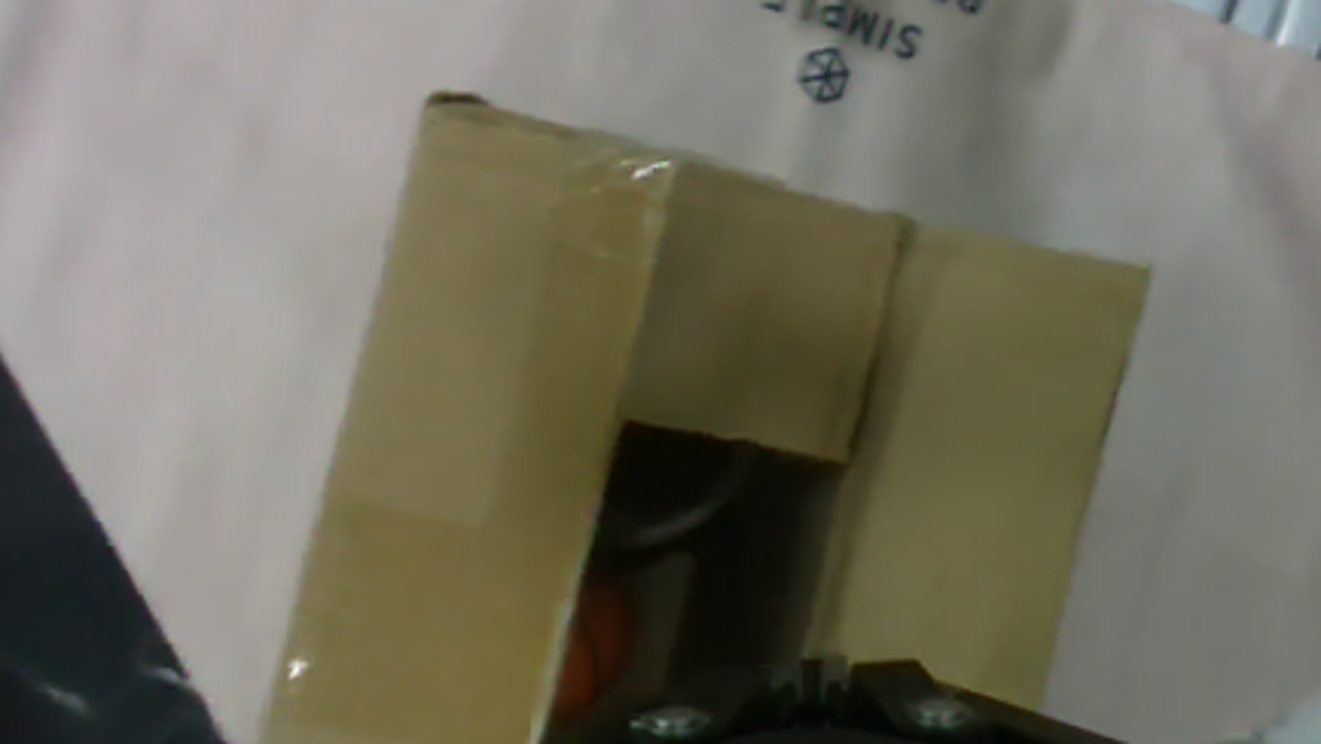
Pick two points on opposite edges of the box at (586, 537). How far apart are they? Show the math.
Physical size ≈ 15.0 cm
Opposite edges: (331, 473), (1050, 655)
Apparent size = √((1050 - 331)² + (655 - 473)²) = 742 px
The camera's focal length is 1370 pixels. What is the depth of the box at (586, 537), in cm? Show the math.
Depth = focal length · physical size / apparent size = 1370 · 15.0 / 742 = 27.7 cm
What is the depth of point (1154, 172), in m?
0.473
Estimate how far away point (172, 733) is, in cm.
41.0
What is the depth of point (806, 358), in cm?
30.3
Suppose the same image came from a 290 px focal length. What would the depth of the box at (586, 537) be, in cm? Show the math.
Depth = focal length · physical size / apparent size = 290 · 15.0 / 742 = 5.9 cm
